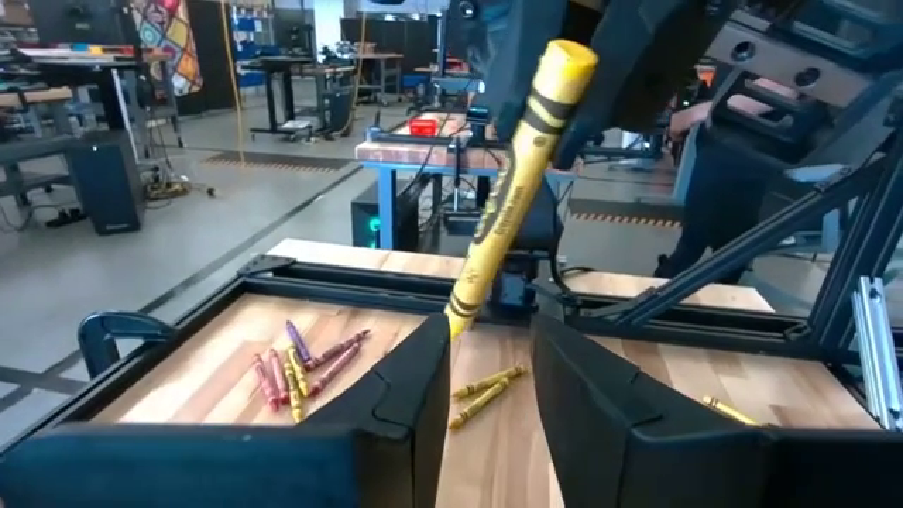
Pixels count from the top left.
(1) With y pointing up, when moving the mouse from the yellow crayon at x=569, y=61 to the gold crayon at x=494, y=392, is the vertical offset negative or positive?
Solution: negative
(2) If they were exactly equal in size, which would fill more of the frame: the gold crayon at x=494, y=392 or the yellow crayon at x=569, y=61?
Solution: the yellow crayon
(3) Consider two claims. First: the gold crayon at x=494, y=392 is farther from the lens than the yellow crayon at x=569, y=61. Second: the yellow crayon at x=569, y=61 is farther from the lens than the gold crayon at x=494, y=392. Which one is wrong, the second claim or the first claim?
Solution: the second claim
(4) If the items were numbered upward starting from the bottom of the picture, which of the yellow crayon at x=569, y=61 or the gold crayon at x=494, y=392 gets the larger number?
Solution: the yellow crayon
